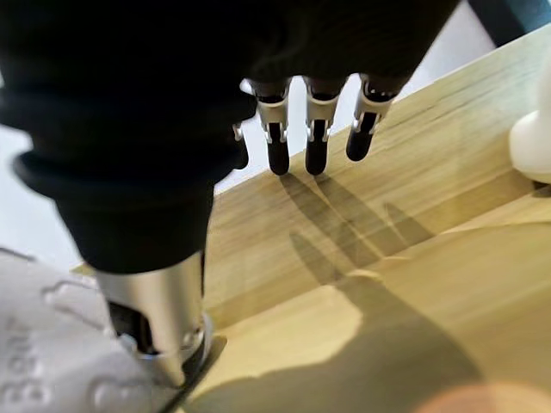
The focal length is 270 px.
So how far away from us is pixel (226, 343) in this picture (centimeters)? About 13.3 cm.
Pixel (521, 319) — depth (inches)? About 2.5 in.
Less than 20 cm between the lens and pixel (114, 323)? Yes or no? Yes.
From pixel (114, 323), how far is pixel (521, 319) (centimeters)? About 10.1 cm.
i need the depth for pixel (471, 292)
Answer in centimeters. About 8.2 cm.
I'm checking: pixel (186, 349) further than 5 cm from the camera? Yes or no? Yes.
